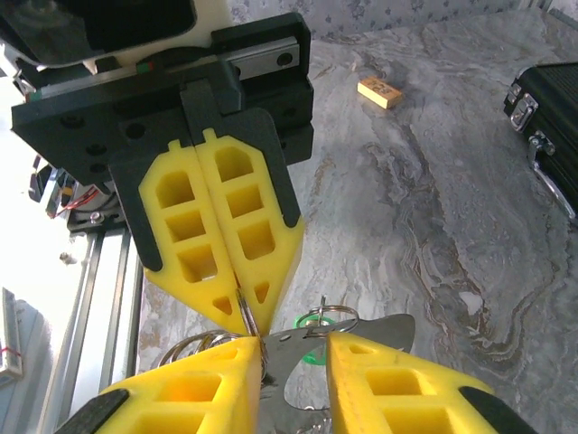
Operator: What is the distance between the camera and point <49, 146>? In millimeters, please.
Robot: 117
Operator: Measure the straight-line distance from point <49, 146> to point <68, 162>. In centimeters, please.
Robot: 0.9
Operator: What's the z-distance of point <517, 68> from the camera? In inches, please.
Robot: 21.0
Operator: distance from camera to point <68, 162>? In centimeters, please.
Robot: 12.5
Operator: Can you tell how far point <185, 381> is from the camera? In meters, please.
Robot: 0.072
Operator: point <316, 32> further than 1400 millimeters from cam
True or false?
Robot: false
